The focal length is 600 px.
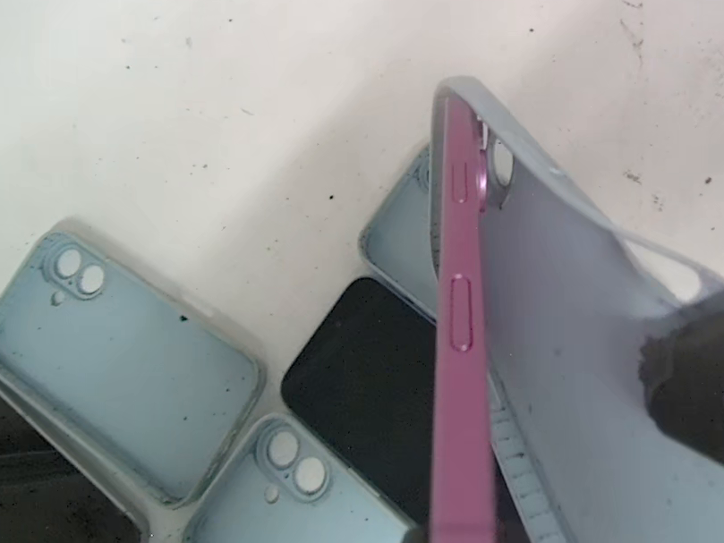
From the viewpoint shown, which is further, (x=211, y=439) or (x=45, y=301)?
(x=45, y=301)

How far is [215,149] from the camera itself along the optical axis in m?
0.360

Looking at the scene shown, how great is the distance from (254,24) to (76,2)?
126mm

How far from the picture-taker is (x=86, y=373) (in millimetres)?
348

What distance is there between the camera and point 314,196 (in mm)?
335

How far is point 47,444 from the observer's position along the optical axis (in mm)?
337

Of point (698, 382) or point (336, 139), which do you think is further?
point (336, 139)

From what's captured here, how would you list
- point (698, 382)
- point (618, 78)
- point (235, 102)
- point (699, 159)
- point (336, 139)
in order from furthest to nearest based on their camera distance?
point (235, 102) → point (336, 139) → point (618, 78) → point (699, 159) → point (698, 382)

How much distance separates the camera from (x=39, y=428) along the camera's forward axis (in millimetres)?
342

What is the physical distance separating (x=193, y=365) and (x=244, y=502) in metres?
0.069

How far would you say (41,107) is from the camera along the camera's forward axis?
0.401 m

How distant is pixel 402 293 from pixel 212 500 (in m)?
0.126

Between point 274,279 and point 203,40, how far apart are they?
0.153 m

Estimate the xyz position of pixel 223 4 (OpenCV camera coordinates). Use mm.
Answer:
(-83, -157, 384)

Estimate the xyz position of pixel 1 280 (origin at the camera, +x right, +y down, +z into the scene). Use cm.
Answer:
(-19.5, 0.2, 37.8)

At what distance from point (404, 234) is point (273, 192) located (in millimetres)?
79

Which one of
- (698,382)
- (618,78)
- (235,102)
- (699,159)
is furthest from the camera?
(235,102)

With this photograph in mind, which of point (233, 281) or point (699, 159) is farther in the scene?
point (233, 281)

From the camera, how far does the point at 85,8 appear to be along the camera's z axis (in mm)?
412

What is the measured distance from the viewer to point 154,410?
0.333 m

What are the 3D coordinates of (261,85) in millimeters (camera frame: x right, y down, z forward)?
(-56, -104, 362)

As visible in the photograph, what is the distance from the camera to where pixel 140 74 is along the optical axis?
0.387 metres

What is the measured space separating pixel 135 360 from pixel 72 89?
169 millimetres
